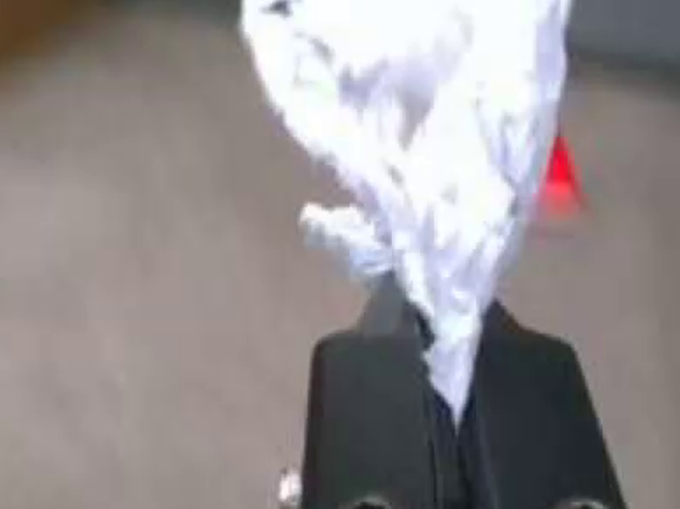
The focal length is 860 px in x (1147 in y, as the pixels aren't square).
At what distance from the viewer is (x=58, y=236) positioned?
876mm

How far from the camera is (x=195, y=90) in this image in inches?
44.54

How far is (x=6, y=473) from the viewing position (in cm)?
65.0

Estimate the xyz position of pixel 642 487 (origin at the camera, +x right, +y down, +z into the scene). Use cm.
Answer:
(23.1, 13.5, 65.1)

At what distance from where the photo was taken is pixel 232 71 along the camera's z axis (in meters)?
1.18

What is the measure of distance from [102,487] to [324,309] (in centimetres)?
25.2

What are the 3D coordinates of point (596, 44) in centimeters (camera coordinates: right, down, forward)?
(36.3, -22.4, 123.2)

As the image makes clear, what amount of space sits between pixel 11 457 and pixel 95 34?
2.233ft

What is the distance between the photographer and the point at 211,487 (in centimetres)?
63.8

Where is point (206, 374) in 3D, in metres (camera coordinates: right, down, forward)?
(-0.116, 0.078, 0.732)

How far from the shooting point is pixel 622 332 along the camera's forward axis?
0.79 meters

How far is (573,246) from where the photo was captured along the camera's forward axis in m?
0.90

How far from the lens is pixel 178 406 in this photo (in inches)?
27.79

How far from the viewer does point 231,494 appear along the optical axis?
63.1 cm

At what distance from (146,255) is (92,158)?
184mm
